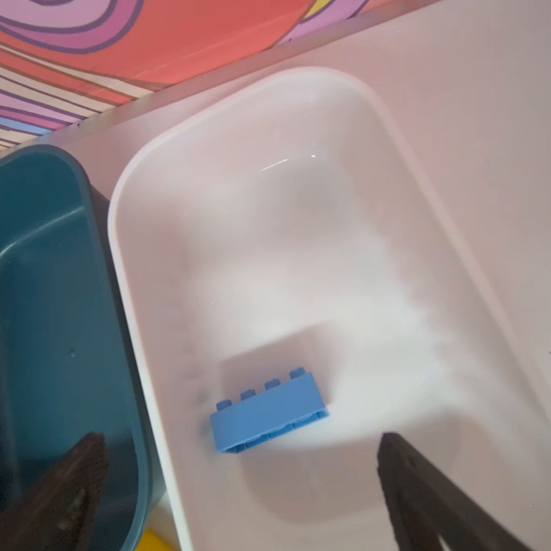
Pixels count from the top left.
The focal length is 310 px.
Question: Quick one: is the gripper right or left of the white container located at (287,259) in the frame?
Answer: left

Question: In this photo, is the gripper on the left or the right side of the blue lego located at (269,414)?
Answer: left

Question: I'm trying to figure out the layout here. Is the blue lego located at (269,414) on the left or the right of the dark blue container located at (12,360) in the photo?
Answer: right

